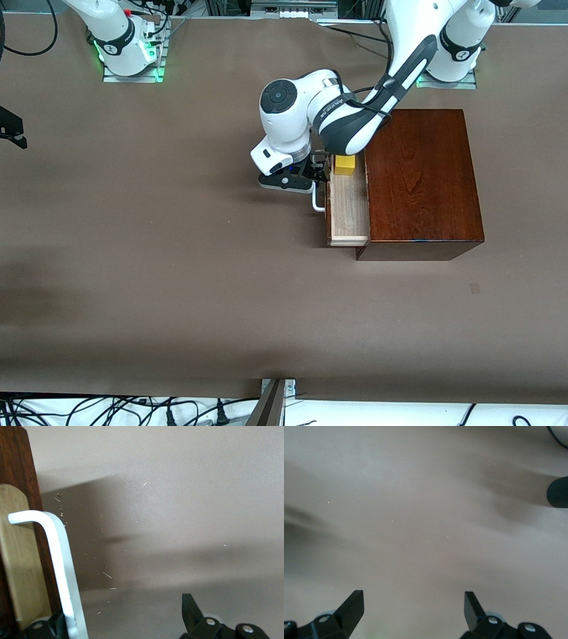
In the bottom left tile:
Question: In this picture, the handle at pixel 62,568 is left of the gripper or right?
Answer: left

